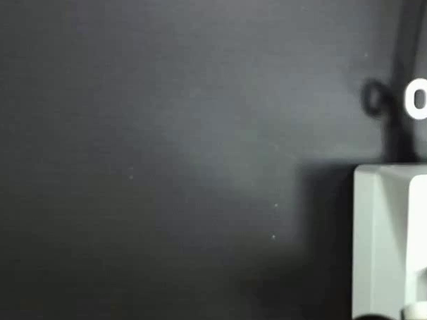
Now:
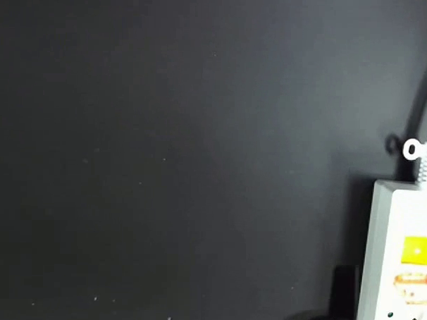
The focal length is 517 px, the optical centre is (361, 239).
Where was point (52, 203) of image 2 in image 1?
out of view
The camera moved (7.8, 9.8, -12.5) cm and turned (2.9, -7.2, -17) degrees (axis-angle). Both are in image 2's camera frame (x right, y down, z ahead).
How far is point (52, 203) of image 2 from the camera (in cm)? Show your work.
Same point in image 1: out of view, so can't triangulate
Estimated depth ≈ 30.3 cm
